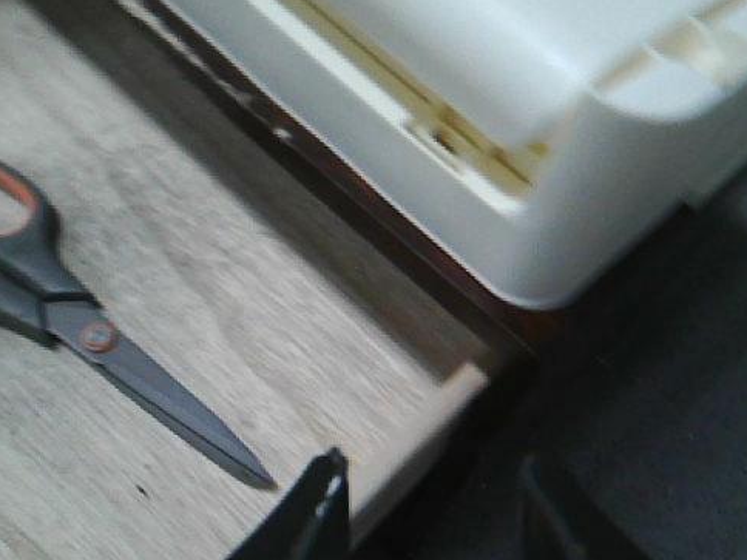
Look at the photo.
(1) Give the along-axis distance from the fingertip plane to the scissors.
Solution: approximately 0.15m
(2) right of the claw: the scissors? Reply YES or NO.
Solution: NO
